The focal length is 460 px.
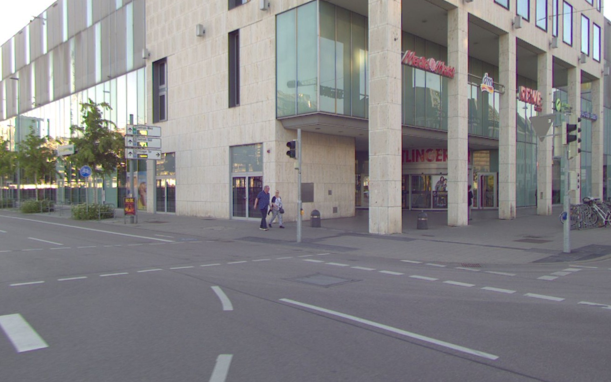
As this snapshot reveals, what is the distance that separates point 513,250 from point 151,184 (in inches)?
856

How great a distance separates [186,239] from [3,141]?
111 ft

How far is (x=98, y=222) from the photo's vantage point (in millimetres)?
23055

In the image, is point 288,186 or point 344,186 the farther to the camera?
point 344,186

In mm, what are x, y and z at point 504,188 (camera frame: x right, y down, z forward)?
(10055, -110, 24207)

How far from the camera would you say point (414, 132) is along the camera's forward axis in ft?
80.8

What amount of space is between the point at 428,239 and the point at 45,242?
11.5 metres

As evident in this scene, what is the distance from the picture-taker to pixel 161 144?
27254 millimetres

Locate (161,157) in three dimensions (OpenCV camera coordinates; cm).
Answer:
(-875, -193, 2752)

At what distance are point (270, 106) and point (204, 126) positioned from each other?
16.5 ft

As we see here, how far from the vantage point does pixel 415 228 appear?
1841 centimetres

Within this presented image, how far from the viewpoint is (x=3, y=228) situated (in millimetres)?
17968

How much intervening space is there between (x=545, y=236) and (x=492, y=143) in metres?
17.1

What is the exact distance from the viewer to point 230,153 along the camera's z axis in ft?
75.4

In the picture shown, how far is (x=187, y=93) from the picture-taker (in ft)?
83.3

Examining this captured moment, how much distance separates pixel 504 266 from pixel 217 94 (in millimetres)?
17232

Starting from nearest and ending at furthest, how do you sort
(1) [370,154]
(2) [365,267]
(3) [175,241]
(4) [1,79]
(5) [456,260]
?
(2) [365,267], (5) [456,260], (3) [175,241], (1) [370,154], (4) [1,79]

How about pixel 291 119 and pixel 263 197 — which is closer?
pixel 263 197

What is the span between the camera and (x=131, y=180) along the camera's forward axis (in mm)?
30320

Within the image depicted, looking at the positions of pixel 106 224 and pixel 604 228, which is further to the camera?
pixel 106 224

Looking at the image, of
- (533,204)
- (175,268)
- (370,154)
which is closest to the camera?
(175,268)

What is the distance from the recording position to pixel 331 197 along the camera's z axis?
23.6 m

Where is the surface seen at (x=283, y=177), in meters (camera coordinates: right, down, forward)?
(-1.04, -0.57, 21.02)
